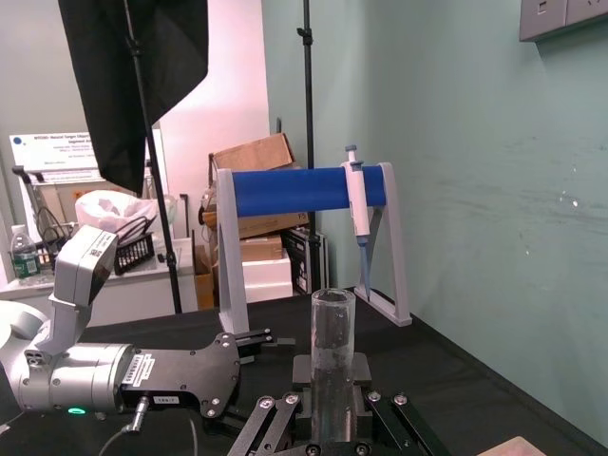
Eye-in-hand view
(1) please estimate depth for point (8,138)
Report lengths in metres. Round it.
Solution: 2.31 metres or so.
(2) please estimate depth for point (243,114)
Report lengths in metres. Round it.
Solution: 2.59 metres or so.
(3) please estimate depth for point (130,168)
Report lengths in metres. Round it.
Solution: 1.10 metres or so.
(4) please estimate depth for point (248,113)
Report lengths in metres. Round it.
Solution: 2.59 metres or so.
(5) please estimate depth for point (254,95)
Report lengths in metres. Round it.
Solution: 2.58 metres or so.
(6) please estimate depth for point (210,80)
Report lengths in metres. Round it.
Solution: 2.48 metres or so.
